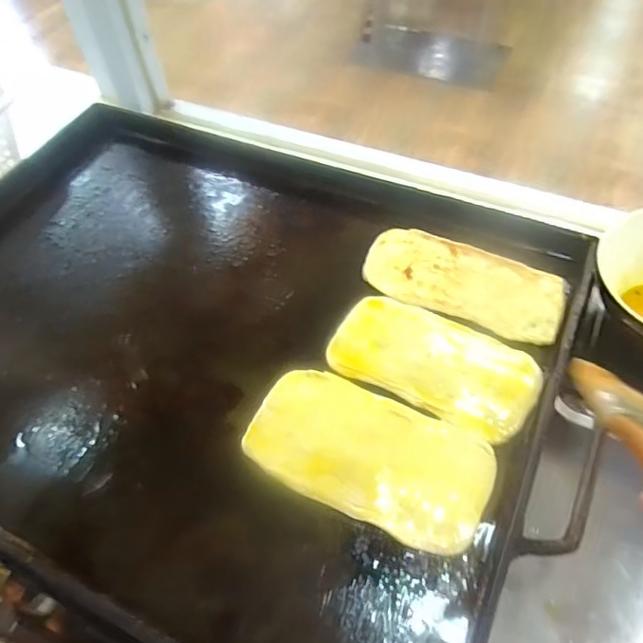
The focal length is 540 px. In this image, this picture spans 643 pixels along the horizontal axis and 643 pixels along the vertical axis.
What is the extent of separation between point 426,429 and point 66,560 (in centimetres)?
30.0

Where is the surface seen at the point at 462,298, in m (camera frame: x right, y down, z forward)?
(0.139, -0.023, 0.536)

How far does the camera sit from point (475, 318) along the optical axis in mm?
522

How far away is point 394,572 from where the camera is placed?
1.326 ft

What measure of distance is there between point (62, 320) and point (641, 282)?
625mm

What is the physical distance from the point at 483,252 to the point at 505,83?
6.748 feet

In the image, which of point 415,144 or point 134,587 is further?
point 415,144

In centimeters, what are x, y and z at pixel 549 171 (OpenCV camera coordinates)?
(80.0, -52.7, 190.1)

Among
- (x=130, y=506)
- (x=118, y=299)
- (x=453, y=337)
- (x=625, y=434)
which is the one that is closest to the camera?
(x=625, y=434)

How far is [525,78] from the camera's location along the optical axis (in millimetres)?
2343

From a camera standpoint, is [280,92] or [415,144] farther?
[280,92]

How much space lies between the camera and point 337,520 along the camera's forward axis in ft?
1.388

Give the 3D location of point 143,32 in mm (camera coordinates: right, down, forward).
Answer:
(-260, -422, 791)

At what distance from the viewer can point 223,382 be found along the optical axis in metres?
0.510

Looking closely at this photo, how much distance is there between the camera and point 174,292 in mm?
583

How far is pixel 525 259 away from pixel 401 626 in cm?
36.7

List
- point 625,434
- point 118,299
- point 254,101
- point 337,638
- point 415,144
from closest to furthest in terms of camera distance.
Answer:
point 625,434 → point 337,638 → point 118,299 → point 415,144 → point 254,101

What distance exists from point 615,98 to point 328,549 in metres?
2.183

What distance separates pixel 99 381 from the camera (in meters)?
0.509

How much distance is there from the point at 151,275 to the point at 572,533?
1.547ft

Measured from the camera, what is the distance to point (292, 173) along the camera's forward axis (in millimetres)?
671

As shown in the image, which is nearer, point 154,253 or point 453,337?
point 453,337

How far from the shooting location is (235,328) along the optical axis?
1.788 feet
